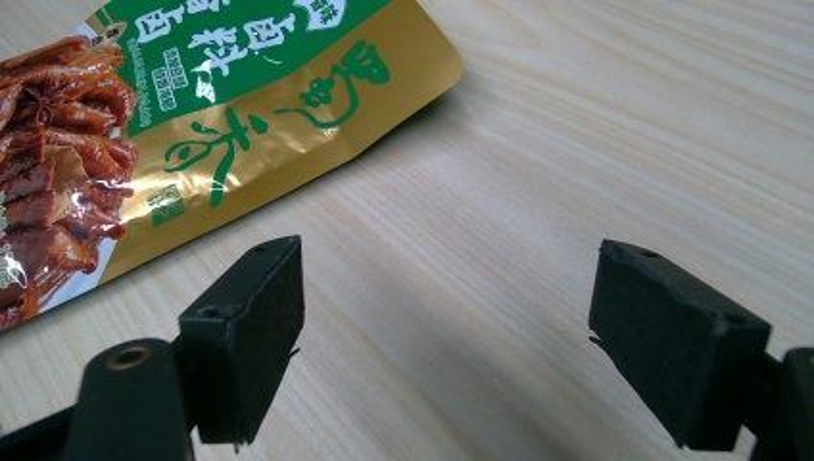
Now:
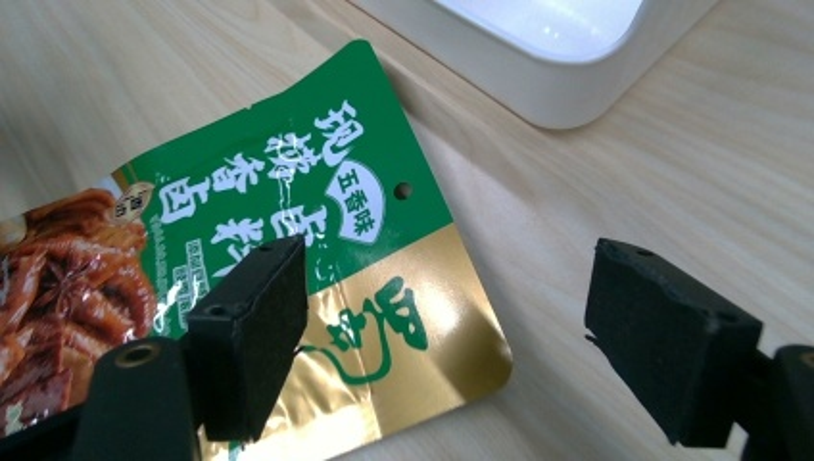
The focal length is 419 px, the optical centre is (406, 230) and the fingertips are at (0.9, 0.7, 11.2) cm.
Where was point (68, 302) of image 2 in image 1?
[47, 113]
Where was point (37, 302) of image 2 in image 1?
[15, 117]
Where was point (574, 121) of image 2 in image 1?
out of view
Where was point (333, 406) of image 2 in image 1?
[308, 147]
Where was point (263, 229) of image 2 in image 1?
[237, 34]
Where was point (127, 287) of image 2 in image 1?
[107, 93]
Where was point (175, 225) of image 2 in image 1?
[152, 43]
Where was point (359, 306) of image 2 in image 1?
[327, 72]
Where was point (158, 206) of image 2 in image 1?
[134, 31]
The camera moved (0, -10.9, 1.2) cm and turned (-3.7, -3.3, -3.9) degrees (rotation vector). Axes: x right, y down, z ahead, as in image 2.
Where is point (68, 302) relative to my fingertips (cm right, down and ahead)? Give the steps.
Match in image 1: (47, 113)
Lens distortion: small
Corrected for the turn = (47, 113) rotated by (3.7, 3.3, 3.9) degrees = (89, 66)
Parallax in y = 66 - 302 = -236 px
Pixels from centre = 66 - 230 = -164 px
Depth = (focal length × move down - pixels from centre × move ahead) / parallax = (419 × (-10.9) - (-164) × 1.2) / (-236) = (-4567.1 - (-196.8)) / (-236) = -4370.3 / (-236) = 18.5 cm
Right of the camera ≈ -15.1 cm
Down from the camera ≈ 3.2 cm
Offset = (right, down, depth) - fingertips = (-15.1, 3.2, 18.5) - (0.9, 0.7, 11.2) = (-16.0, 2.5, 7.3) cm
Between the fingers? no
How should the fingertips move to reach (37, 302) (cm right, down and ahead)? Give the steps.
Match in image 1: (15, 117)
Lens distortion: small
Corrected for the turn = (15, 117) rotated by (3.7, 3.3, 3.9) degrees = (59, 69)
Parallax in y = 69 - 302 = -233 px
Pixels from centre = 69 - 230 = -161 px
Depth = (focal length × move down - pixels from centre × move ahead) / parallax = (419 × (-10.9) - (-161) × 1.2) / (-233) = (-4567.1 - (-193.2)) / (-233) = -4373.9 / (-233) = 18.8 cm
Right of the camera ≈ -16.7 cm
Down from the camera ≈ 3.3 cm
Offset = (right, down, depth) - fingertips = (-16.7, 3.3, 18.8) - (0.9, 0.7, 11.2) = (-17.6, 2.6, 7.6) cm
Between the fingers? no
